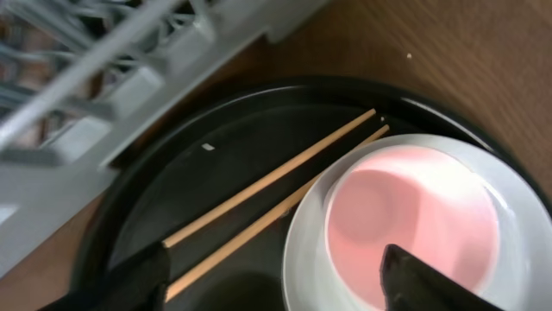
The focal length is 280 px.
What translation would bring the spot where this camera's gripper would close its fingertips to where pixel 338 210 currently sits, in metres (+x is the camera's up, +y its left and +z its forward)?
(-0.005, -0.047, 0.108)

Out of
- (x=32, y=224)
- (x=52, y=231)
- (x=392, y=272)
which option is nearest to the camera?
(x=392, y=272)

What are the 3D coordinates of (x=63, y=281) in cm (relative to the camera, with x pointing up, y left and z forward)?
(-9.8, 16.3, 21.5)

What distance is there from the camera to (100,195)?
0.217 metres

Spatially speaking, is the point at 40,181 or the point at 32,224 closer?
the point at 40,181

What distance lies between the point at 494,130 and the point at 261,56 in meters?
0.193

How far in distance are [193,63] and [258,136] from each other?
0.242 ft

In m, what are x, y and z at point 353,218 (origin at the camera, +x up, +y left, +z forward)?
(-0.046, -0.058, 0.204)

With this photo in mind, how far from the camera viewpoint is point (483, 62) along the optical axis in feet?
0.729

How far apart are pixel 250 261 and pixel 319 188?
7.6 centimetres

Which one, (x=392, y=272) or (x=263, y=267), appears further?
(x=263, y=267)

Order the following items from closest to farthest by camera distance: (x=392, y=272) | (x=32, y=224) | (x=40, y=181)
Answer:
(x=392, y=272), (x=40, y=181), (x=32, y=224)

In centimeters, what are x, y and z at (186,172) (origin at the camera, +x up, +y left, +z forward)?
(-1.3, 6.7, 21.5)

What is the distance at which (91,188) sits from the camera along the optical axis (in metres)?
0.201

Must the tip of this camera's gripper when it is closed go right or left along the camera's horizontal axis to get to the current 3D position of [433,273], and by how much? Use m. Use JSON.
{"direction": "right", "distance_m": 0.041}

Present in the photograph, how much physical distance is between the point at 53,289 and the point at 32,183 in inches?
4.62

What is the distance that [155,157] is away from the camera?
20.5 cm

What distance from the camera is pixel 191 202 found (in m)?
0.214

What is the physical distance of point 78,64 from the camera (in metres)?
0.122

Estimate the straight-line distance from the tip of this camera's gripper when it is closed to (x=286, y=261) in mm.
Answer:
105

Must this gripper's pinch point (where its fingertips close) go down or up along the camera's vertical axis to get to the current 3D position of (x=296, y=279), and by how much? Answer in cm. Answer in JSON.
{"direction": "down", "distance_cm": 5.3}

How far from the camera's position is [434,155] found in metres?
0.132

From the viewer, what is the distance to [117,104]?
158mm

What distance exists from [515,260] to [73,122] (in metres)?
0.306

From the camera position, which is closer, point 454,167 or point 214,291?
point 454,167

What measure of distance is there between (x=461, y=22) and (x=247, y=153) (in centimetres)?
20.3

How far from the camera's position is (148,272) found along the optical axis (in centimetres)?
8.1
